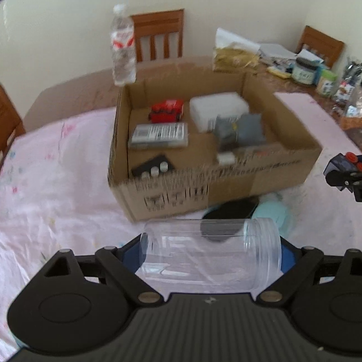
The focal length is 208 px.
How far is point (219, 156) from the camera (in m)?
0.241
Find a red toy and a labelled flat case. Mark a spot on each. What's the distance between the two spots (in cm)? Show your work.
Red toy: pixel (167, 110), depth ≈ 31.2 cm
Labelled flat case: pixel (159, 133), depth ≈ 29.3 cm
Gap in the image plane ≈ 4.5 cm
Depth gap = 31.2 - 29.3 = 1.9 cm
Distance = √(gap in the image plane² + depth gap²) = √(4.5² + 1.9²) = 4.9 cm
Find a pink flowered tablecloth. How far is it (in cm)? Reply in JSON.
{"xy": [58, 201], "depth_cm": 24.1}
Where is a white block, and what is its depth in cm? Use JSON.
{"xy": [218, 107], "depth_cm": 30.7}
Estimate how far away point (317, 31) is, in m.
0.982
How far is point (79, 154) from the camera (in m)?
0.299
